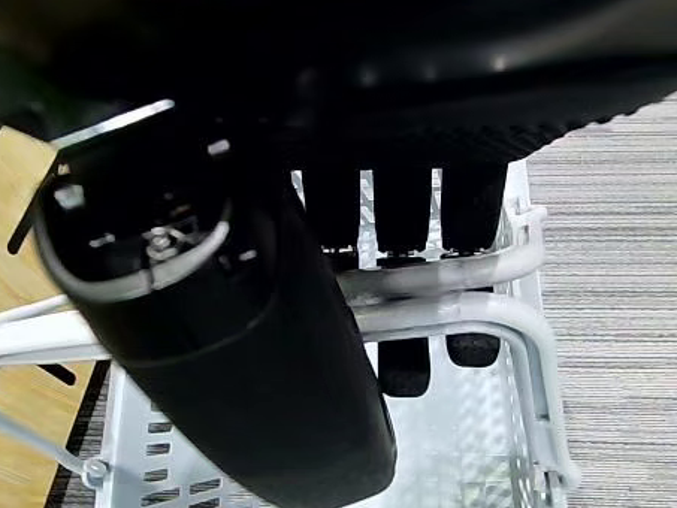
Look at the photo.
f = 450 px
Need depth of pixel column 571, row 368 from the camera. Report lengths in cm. 63.2
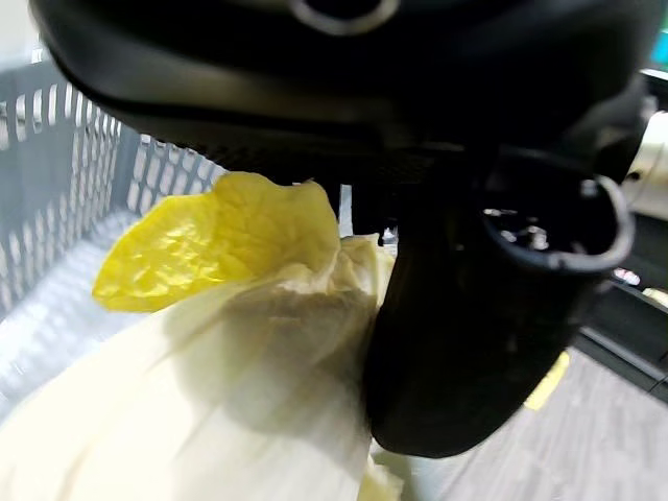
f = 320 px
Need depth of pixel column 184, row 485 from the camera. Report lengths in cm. 6.5
